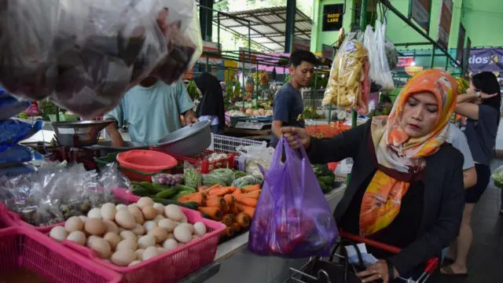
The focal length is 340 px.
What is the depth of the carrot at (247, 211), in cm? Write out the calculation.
Edge pixels: (236, 204), (255, 209)
Real span ≈ 11.6 cm
Apparent span = √((255 − 236)² + (209 − 204)²) = 20 px
Distance from the camera = focal length × real span / apparent span = 340 × 11.6 / 20 = 197.2 cm
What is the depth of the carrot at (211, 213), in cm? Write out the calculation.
Edge pixels: (198, 210), (221, 212)
Real span ≈ 12.6 cm
Apparent span = √((221 − 198)² + (212 − 210)²) = 23 px
Distance from the camera = focal length × real span / apparent span = 340 × 12.6 / 23 = 186.3 cm
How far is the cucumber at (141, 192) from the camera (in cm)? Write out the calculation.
Edge pixels: (132, 191), (150, 194)
Real span ≈ 10.3 cm
Apparent span = √((150 − 132)² + (194 − 191)²) = 18 px
Distance from the camera = focal length × real span / apparent span = 340 × 10.3 / 18 = 194.6 cm
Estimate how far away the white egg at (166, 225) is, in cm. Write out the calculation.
Edge pixels: (159, 220), (174, 229)
Real span ≈ 7.2 cm
Apparent span = √((174 − 159)² + (229 − 220)²) = 17 px
Distance from the camera = focal length × real span / apparent span = 340 × 7.2 / 17 = 144.0 cm
